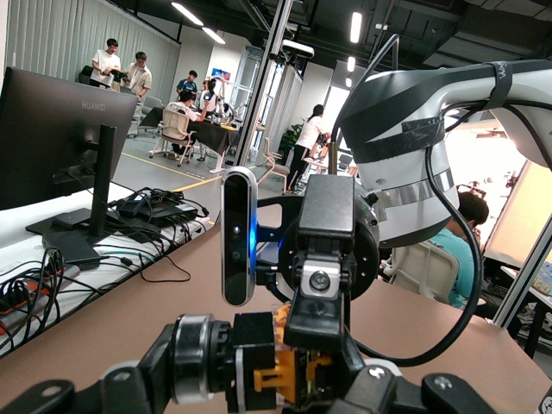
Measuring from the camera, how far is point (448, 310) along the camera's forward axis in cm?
129.4

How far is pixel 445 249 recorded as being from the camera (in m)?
1.721

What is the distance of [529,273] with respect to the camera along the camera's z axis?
4.590 feet

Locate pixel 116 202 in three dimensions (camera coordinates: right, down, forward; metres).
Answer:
(-0.575, -0.030, 1.176)

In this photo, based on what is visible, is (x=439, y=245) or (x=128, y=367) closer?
(x=128, y=367)

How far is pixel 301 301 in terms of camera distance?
0.427ft

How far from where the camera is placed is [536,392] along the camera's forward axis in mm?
922

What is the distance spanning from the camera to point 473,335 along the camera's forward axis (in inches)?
45.28

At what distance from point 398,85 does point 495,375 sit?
3.203 feet

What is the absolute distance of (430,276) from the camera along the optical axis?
173.9 cm

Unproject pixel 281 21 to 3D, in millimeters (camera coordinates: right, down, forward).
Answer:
(10, -683, 1195)

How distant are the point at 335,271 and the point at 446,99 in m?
0.310

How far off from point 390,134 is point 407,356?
0.760 metres

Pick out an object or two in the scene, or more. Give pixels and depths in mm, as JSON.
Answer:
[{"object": "switch", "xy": [288, 372], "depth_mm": 123}]

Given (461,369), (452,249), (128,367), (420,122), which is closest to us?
(128,367)

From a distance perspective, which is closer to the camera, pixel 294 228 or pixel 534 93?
pixel 294 228

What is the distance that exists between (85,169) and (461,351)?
127.5 centimetres

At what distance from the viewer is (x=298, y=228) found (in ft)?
0.542
